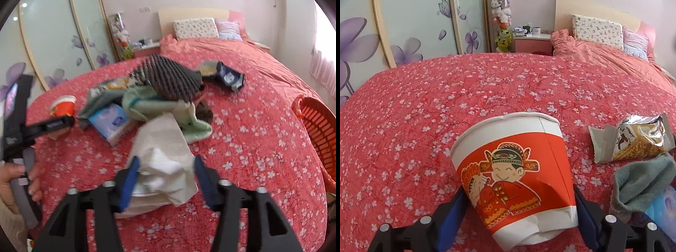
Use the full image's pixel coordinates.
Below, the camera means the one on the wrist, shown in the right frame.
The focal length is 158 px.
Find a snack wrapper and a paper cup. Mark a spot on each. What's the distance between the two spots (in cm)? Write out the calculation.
Snack wrapper: at (632, 141), depth ≈ 13.3 cm
Paper cup: at (513, 176), depth ≈ 8.4 cm
Gap across the image ≈ 12.4 cm
Depth gap = 13.3 - 8.4 = 4.9 cm
Distance = √(gap across the image² + depth gap²) = √(12.4² + 4.9²) = 13.3 cm
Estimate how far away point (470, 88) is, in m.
0.225
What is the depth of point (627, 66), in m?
1.041
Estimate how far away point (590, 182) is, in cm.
12.9
